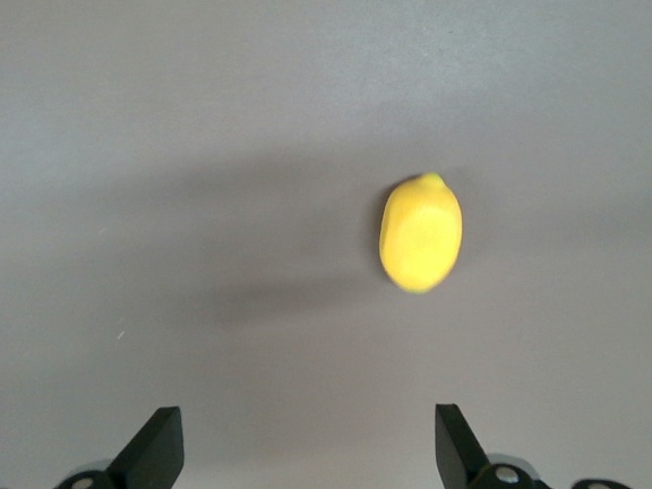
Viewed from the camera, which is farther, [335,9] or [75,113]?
[75,113]

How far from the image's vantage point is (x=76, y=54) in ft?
1.054

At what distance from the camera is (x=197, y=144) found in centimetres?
33.7

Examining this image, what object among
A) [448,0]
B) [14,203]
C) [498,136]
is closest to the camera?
[448,0]

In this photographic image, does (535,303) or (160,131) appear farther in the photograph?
(535,303)

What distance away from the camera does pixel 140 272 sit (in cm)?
37.0

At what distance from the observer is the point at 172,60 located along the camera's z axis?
320 millimetres

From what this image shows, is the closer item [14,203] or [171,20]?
[171,20]

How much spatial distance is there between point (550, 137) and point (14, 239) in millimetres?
435

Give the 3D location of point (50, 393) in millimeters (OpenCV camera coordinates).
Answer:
(-257, 139, 408)

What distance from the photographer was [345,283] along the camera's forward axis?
0.367 meters

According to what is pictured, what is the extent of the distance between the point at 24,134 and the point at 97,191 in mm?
66

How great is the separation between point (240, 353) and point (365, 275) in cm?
13.2

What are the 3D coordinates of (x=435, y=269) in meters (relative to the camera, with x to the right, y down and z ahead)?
(0.081, 0.019, 0.321)

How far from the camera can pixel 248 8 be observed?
30.8cm

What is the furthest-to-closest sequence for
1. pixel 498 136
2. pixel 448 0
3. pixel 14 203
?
pixel 14 203, pixel 498 136, pixel 448 0

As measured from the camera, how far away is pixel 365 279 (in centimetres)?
36.5

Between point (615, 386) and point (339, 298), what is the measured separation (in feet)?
0.879

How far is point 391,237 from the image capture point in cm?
31.7

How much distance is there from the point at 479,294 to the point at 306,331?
0.151 m

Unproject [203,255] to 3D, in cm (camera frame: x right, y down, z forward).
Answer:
(-10.1, 0.9, 36.3)

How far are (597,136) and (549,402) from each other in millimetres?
239

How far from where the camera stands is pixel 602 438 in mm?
405
